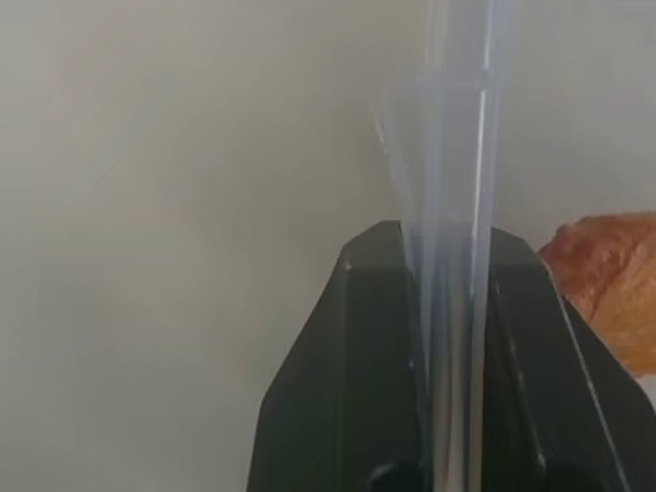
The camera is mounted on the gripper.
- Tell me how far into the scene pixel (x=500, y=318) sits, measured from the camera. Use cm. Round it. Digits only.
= 7
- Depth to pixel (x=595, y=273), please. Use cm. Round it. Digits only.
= 10
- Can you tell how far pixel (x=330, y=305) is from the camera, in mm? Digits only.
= 73
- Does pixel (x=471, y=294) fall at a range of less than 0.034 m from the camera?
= No.
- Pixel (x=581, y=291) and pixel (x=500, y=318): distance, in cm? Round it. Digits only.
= 3
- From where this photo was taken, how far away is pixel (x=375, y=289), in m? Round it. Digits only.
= 0.07
